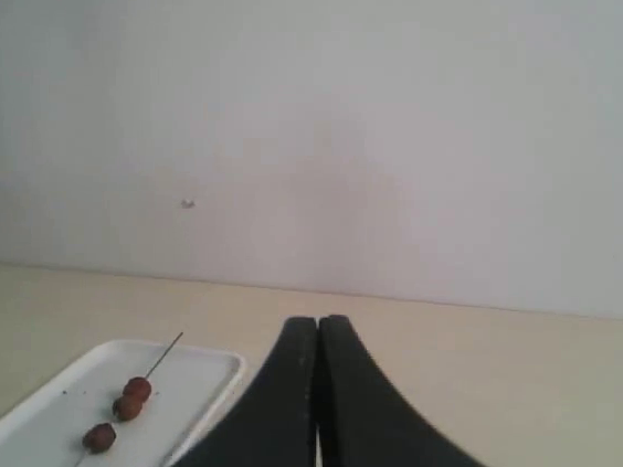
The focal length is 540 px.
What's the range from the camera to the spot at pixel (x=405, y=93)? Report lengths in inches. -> 24.4 inches
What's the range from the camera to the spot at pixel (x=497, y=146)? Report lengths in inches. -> 24.1 inches
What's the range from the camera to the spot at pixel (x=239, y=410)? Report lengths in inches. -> 3.2 inches
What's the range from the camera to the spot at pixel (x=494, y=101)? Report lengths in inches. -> 23.4 inches
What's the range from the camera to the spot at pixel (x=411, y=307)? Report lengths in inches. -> 27.8 inches
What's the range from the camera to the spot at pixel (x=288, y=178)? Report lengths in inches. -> 27.9 inches
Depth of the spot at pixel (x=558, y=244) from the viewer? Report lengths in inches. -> 25.0 inches
